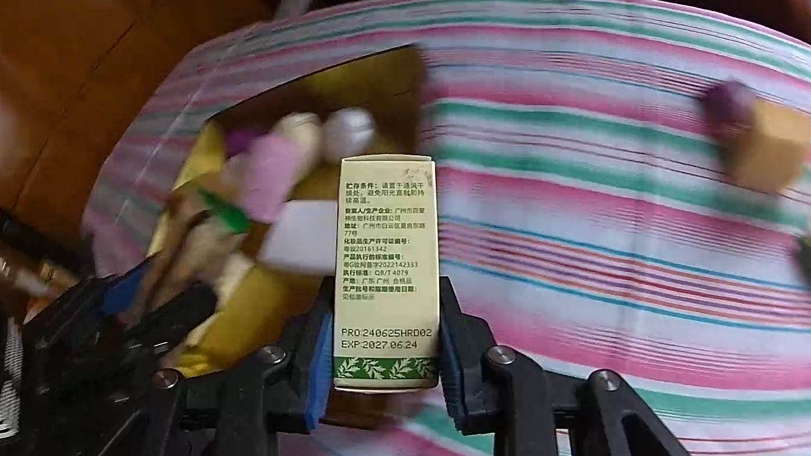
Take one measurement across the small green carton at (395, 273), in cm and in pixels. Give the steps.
Physical span ≈ 3.0 cm
Opposite edges: (335, 273), (439, 274)
Span in the image = √((439 − 335)² + (274 − 273)²) = 104 px
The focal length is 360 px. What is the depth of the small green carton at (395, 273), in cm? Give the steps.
Distance from the camera = focal length × physical span / span in the image = 360 × 3.0 / 104 = 10.4 cm
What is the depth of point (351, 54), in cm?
40.5
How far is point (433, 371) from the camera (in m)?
0.092
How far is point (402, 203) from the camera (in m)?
0.109
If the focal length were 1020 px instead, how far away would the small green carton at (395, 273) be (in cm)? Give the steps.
Distance from the camera = focal length × physical span / span in the image = 1020 × 3.0 / 104 = 29.4 cm
